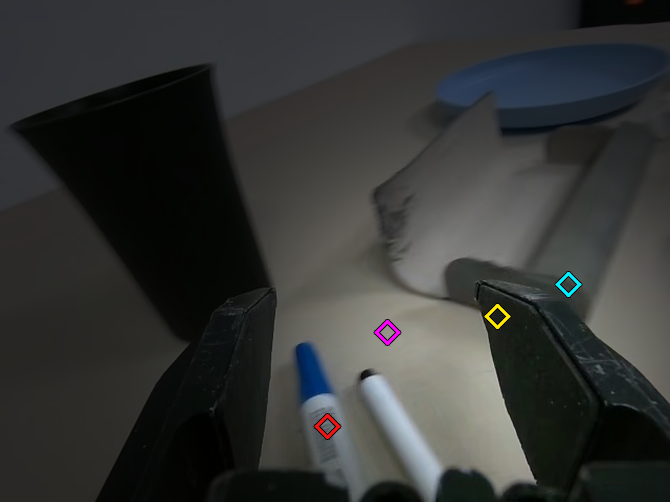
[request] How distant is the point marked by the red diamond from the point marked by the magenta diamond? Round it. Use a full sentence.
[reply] Measured point to point, the point marked by the magenta diamond and the point marked by the red diamond are 5 cm apart.
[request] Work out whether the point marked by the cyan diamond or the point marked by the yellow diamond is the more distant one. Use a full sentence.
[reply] Comparing how far the point marked by the cyan diamond and the point marked by the yellow diamond are from the camera, the farther is the point marked by the cyan diamond.
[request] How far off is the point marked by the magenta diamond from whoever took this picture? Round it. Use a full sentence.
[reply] The camera is separated from the point marked by the magenta diamond by 18 cm.
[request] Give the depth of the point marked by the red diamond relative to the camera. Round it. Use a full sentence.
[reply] The point marked by the red diamond sits 13 cm from the camera.
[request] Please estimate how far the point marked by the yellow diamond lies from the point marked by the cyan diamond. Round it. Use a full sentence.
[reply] The real-world distance between the point marked by the yellow diamond and the point marked by the cyan diamond is approximately 7 cm.
